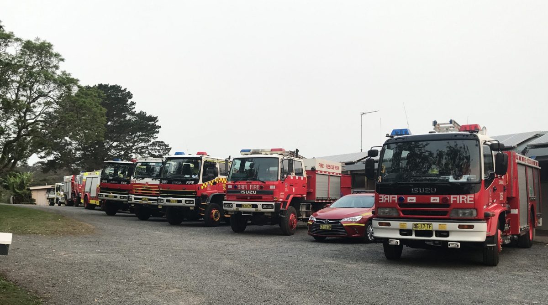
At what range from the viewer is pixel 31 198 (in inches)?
2213

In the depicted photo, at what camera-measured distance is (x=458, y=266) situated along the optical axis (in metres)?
9.51

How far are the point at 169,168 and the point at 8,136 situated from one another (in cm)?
1318

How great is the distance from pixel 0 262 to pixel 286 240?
7.67 meters

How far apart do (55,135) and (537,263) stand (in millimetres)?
24016

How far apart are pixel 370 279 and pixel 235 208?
8.23 meters

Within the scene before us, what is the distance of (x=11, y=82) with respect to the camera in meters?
25.7

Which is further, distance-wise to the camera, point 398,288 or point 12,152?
point 12,152

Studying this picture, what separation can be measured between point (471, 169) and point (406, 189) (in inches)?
48.4

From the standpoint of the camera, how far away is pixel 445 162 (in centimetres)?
903

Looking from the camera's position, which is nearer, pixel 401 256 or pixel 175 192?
pixel 401 256

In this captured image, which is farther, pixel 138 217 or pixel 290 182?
pixel 138 217

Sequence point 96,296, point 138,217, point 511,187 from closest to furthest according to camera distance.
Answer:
point 96,296 → point 511,187 → point 138,217

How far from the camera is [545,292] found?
23.2 feet

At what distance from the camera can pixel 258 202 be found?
15.1m

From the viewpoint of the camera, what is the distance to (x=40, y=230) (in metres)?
14.8

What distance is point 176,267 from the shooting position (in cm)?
873

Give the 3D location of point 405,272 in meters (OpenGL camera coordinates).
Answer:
(2.37, -2.17, -8.57)

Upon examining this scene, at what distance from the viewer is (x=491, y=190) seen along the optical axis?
921cm

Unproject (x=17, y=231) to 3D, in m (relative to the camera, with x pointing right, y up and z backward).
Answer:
(-7.78, -2.40, -14.42)

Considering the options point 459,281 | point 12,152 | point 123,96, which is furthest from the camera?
point 123,96

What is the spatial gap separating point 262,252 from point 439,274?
4.07 meters

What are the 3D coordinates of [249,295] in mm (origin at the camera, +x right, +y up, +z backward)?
(-337, -1972, -6555)
